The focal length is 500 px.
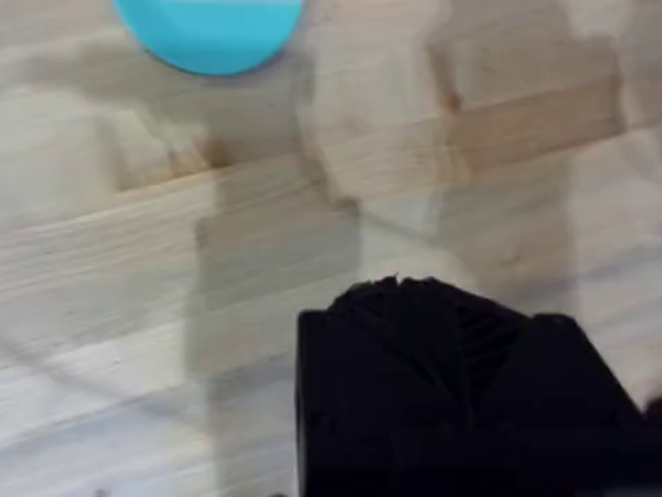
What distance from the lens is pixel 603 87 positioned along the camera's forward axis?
1.297ft

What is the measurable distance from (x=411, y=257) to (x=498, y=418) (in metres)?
0.246

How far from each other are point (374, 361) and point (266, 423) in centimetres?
24.7

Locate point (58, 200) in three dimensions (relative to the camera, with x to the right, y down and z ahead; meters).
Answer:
(-0.165, -0.029, 0.291)

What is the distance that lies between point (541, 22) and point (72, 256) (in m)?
0.353

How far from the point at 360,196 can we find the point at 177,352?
16.6 cm

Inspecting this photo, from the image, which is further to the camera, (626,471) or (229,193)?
(229,193)

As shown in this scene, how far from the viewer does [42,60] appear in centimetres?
27.2

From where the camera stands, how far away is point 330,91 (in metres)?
0.330

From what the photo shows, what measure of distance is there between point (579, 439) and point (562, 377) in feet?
0.124

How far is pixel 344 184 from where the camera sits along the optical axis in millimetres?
347

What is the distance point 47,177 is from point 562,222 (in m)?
0.370

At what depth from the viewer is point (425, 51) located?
0.344 m

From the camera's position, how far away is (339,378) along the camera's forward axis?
0.461ft

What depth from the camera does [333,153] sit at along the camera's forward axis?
1.114 feet

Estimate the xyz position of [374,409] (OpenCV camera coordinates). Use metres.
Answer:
(0.011, 0.042, 0.132)

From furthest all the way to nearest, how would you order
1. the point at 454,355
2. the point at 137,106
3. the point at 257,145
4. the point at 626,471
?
the point at 257,145, the point at 137,106, the point at 454,355, the point at 626,471

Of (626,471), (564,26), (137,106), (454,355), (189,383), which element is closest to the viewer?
(626,471)

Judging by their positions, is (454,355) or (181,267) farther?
(181,267)

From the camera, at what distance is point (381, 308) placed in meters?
0.175

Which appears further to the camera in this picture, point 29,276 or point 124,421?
point 124,421

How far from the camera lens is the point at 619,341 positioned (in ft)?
1.499

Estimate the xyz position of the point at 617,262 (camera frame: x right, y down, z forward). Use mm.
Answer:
(234, 12, 436)
